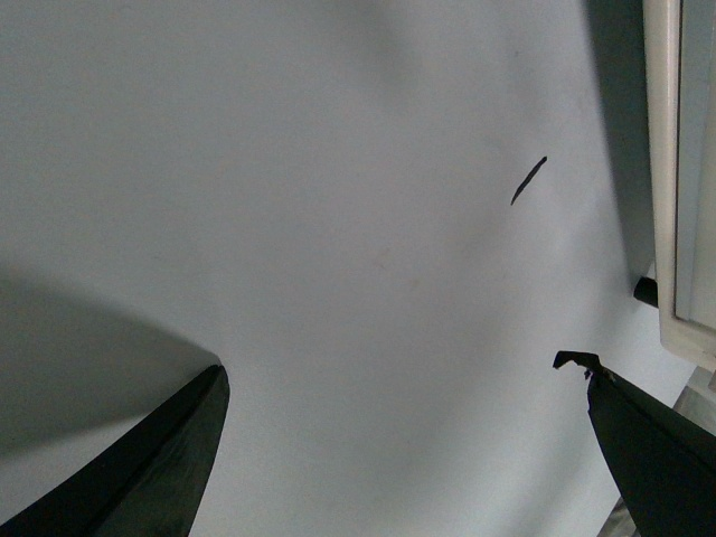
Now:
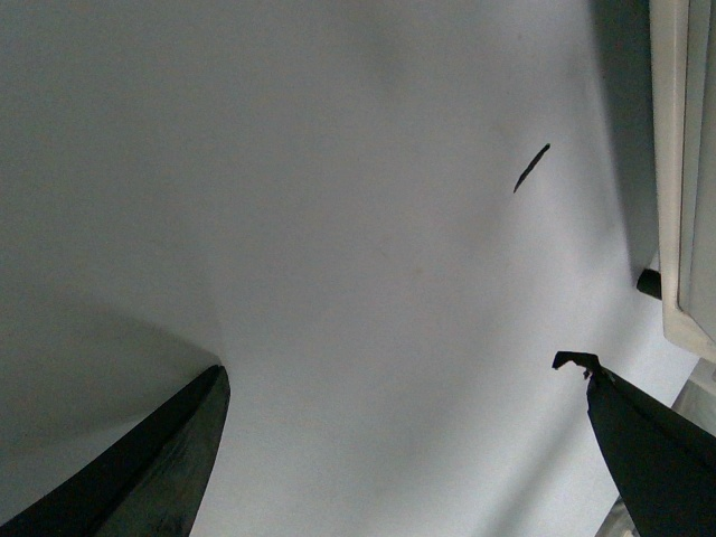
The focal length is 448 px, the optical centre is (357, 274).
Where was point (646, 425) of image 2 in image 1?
on the gripper
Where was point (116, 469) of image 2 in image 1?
on the gripper
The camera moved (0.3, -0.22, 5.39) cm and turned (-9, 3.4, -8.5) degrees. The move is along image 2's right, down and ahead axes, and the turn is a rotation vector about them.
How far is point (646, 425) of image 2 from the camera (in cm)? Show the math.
Match in image 1: it moves with the camera, so can't triangulate
Estimated depth: about 8.0 cm
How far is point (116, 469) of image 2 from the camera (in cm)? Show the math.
Match in image 1: it moves with the camera, so can't triangulate
Estimated depth: about 6.8 cm
